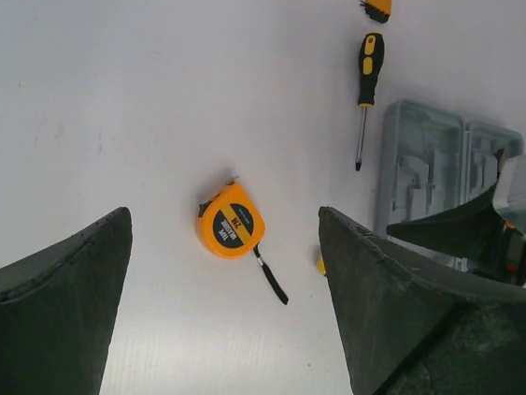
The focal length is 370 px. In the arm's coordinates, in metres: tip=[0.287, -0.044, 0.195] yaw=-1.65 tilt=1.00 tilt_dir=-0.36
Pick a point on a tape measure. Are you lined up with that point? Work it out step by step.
Tape measure: pixel (230, 226)
Where the gripper would land if lowered vertically: (144, 205)
Offset right in the picture ≈ 0.074 m
Offset up in the picture ≈ -0.019 m
Picture right, in the arm's axes = (cos(yaw), sin(yaw)) = (cos(-1.65), sin(-1.65)) = (-0.079, -0.997)
Picture up, in the arm's axes = (-sin(yaw), cos(yaw)) = (0.997, -0.079)
Move = offset right × picture right + offset up × picture up = 0.074 × (-0.079, -0.997) + (-0.019) × (0.997, -0.079) = (-0.025, -0.072) m
Goal = tip + move = (0.287, -0.044) + (-0.025, -0.072) = (0.262, -0.116) m
Distance to move = √((-0.025)² + (-0.072)²) = 0.076 m
Lined up (within 0.02 m)? 0.076 ≥ 0.02, so no
